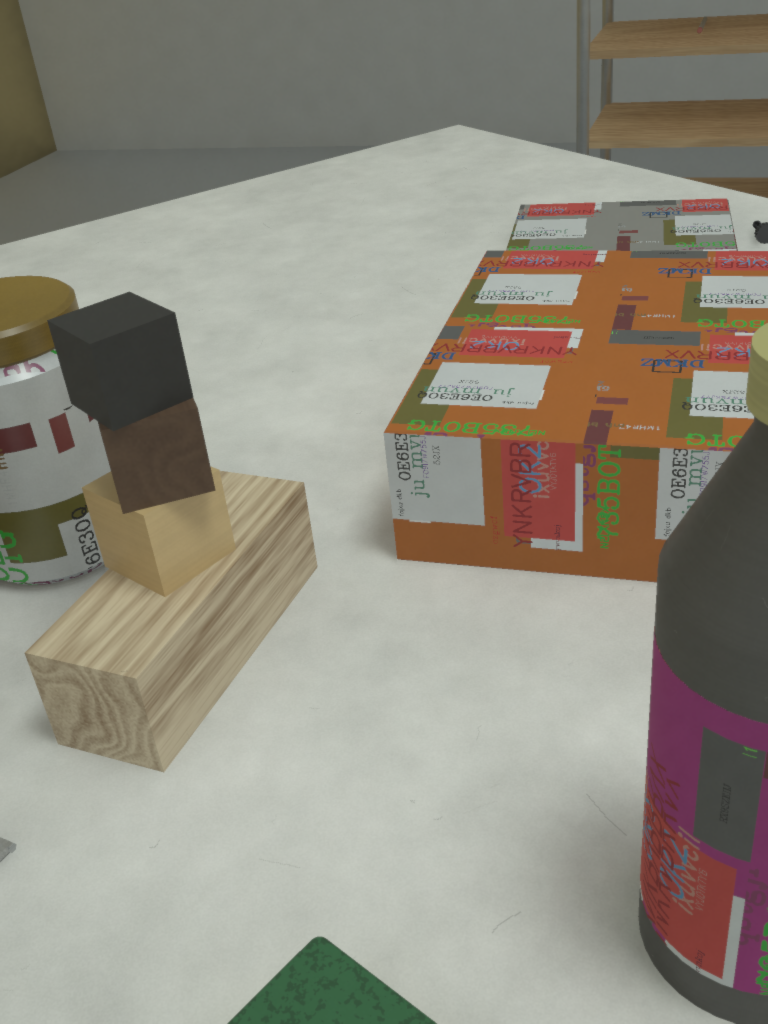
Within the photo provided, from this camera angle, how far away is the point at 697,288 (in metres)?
0.528

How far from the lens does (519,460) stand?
424mm

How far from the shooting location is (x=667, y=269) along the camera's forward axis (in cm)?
55.3

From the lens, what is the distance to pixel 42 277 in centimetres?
46.7

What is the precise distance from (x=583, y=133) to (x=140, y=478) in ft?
5.018

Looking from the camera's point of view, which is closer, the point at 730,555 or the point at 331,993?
the point at 730,555

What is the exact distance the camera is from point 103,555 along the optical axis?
404 mm

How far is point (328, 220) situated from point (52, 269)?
0.232 m

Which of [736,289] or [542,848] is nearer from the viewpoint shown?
[542,848]

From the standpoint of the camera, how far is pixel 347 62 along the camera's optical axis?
3408 mm

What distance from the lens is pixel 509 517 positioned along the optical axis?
440 millimetres

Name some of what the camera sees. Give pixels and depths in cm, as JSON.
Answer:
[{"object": "bolt", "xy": [761, 231], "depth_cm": 74.7}]

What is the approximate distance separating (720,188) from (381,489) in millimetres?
512

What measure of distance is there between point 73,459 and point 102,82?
3.694 meters

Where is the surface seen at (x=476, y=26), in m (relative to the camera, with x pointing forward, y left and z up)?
(3.224, -0.284, 1.489)

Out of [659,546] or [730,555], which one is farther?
[659,546]

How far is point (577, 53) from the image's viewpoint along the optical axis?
1650mm

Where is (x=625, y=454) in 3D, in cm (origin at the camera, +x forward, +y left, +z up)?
(40.9, -9.4, 2.2)
